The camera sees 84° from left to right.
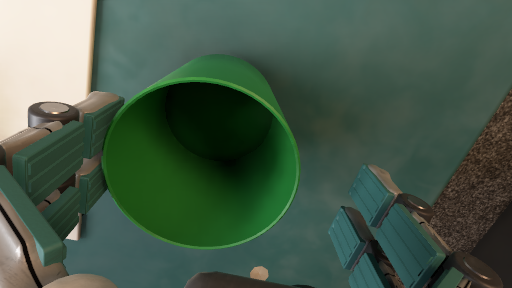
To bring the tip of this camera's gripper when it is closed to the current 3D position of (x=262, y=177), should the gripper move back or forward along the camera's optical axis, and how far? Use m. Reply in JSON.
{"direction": "forward", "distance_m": 0.028}

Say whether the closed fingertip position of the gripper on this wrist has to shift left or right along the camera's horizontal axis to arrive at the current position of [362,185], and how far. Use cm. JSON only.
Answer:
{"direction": "right", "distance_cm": 6.2}

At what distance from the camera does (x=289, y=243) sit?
268mm

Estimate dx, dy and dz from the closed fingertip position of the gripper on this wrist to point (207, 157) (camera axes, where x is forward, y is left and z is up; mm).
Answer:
(69, 28, 4)

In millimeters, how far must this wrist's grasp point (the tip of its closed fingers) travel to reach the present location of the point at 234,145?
67

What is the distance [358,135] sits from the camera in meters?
0.224

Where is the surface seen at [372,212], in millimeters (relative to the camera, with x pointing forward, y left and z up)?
(131, -53, -31)

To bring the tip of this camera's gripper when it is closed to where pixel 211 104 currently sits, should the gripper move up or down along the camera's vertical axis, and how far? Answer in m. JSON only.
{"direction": "up", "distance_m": 0.042}

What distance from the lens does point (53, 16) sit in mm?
178

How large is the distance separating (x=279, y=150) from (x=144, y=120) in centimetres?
7.9

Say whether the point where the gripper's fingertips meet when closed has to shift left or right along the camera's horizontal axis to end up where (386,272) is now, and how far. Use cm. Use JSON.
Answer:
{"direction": "right", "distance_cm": 6.4}

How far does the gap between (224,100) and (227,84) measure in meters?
0.092

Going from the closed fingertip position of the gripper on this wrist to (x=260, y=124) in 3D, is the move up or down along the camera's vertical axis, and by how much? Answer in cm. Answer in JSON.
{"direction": "up", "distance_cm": 2.9}

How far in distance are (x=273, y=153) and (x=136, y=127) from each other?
0.267ft

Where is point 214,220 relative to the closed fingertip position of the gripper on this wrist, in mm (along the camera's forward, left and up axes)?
(11, 14, -28)

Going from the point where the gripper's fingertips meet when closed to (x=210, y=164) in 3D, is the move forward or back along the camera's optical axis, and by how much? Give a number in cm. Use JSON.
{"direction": "forward", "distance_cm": 6.4}

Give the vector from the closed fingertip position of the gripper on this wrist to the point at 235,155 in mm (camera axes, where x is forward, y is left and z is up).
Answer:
(69, 7, 6)

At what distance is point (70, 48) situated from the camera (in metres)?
0.186

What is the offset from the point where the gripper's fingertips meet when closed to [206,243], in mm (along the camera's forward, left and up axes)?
(-4, 16, -36)

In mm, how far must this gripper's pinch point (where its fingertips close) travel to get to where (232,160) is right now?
70
